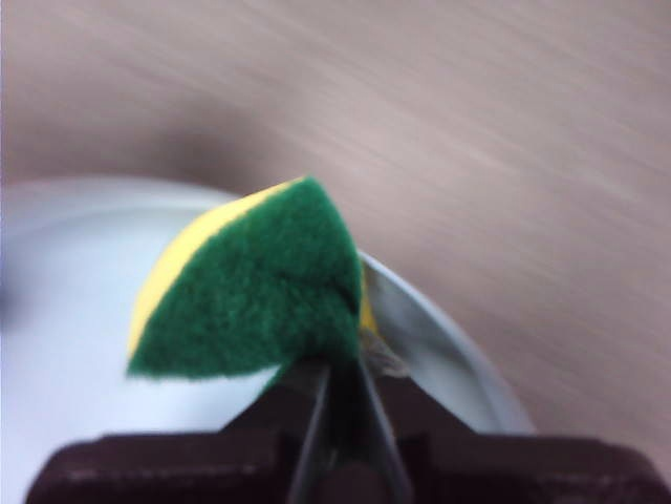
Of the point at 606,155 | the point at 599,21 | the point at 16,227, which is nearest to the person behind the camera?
the point at 16,227

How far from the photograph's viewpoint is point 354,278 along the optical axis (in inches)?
4.80

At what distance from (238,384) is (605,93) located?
0.319 meters

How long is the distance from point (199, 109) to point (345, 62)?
0.352 feet

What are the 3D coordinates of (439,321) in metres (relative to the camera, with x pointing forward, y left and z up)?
(0.272, -0.055, -0.041)

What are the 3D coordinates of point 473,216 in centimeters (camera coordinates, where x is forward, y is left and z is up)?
(29.9, -8.2, 2.1)

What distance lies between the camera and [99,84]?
1.023ft

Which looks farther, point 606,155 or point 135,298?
point 606,155

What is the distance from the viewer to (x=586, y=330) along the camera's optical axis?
27.6 cm

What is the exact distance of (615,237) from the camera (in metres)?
0.299

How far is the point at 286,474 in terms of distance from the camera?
0.212 feet

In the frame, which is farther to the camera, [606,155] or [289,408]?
[606,155]

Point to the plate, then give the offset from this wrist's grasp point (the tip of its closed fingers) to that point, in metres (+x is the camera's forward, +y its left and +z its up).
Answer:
(63, 335), offset (0.127, 0.149, -0.015)

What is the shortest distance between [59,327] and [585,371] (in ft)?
0.944

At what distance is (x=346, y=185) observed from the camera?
301mm

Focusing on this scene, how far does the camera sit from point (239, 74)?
32.5cm

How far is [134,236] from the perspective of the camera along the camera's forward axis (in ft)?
0.884

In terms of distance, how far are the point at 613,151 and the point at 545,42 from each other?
0.100 meters

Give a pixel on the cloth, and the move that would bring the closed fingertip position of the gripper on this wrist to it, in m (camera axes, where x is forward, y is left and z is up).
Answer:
[257,289], offset (-0.011, 0.022, 0.021)
